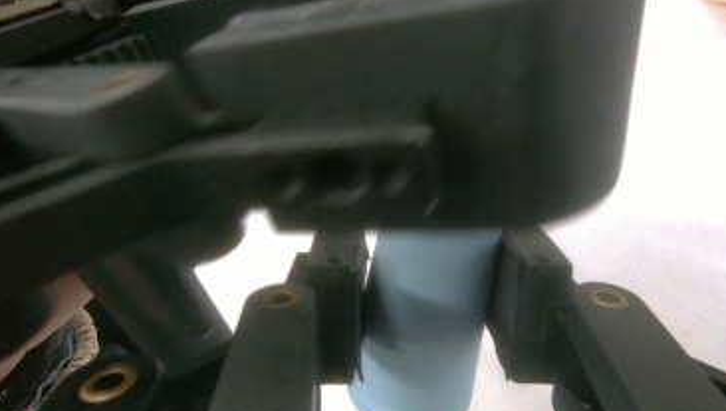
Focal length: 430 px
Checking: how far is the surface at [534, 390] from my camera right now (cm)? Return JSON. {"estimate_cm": 14.1}
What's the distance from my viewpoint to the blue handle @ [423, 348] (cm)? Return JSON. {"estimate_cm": 8.2}
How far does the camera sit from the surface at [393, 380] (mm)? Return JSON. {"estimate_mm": 85}
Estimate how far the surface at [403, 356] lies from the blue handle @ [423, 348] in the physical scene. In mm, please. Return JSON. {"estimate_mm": 4}
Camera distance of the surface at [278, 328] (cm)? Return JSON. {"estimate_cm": 6.5}
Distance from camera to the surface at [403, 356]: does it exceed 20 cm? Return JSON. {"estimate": false}
